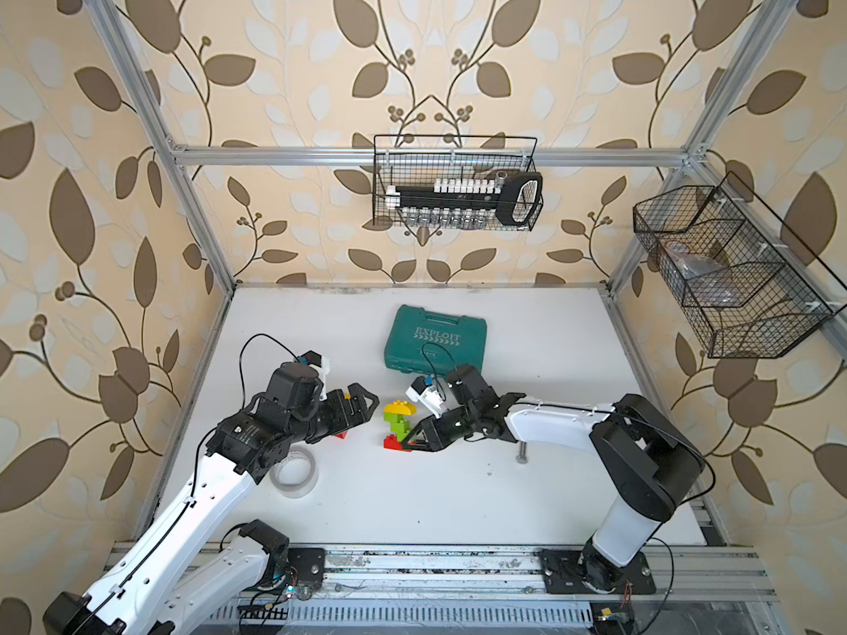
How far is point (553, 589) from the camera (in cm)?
73.6
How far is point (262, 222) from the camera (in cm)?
109.4
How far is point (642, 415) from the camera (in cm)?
50.5
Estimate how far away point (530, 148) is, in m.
0.896
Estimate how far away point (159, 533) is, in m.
0.436
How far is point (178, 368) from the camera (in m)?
1.003
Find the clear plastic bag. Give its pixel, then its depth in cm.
(710, 281), 71.2 cm
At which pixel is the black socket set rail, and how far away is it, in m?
(514, 197), 0.846 m
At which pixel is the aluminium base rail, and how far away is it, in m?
(357, 573), 0.766 m
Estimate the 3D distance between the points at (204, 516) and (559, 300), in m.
1.068
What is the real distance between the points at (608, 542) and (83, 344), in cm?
93.0
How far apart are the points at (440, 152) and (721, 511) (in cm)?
99.7
